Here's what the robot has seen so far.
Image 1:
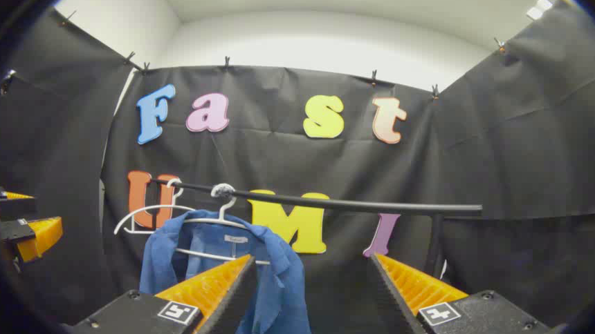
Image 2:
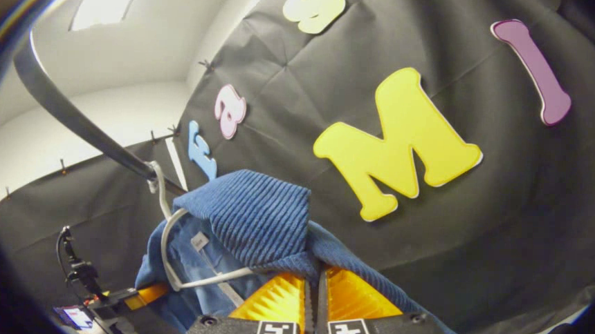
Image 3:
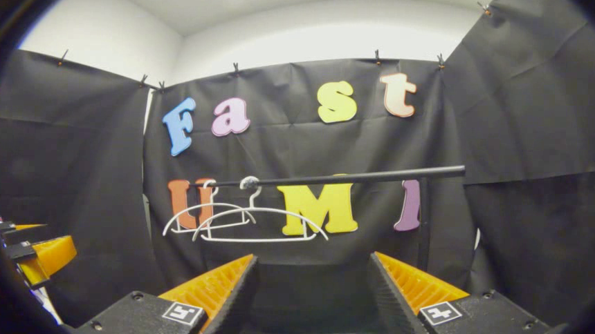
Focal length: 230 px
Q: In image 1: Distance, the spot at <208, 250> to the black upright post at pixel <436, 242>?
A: Roughly 472 millimetres.
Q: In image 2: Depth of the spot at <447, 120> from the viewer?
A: Looks like 402 millimetres.
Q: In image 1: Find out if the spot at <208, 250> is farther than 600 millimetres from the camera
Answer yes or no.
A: No.
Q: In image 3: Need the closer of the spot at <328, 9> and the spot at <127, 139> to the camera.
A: Should be the spot at <127, 139>.
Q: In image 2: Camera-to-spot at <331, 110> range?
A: About 584 millimetres.
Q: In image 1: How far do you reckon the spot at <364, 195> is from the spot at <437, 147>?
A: They're about 507 millimetres apart.
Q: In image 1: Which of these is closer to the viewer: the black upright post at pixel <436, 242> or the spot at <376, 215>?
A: The black upright post at pixel <436, 242>.
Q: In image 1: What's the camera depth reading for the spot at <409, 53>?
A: Roughly 1347 millimetres.
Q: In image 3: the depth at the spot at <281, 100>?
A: About 1109 millimetres from the camera.
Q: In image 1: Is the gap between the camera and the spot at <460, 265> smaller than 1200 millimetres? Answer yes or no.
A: Yes.
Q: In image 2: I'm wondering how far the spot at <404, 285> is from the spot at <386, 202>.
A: I get 297 millimetres.
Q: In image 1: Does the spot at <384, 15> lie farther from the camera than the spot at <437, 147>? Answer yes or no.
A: Yes.
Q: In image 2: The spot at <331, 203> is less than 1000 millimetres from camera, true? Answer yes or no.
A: Yes.
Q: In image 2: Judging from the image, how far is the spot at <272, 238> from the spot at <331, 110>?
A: Around 517 millimetres.
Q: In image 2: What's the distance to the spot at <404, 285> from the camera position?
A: 494 millimetres.
